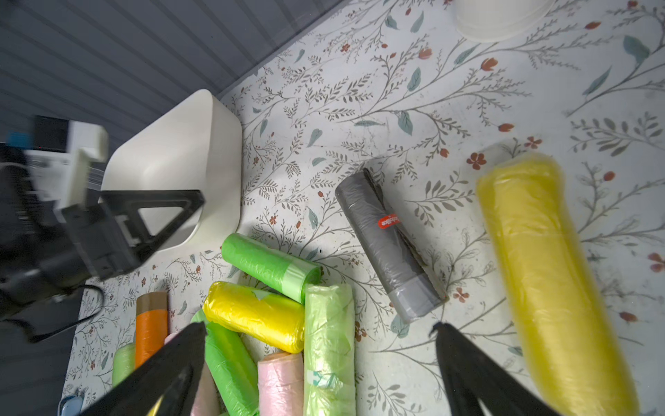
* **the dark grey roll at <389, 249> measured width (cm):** 4.2
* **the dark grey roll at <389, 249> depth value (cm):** 22.1
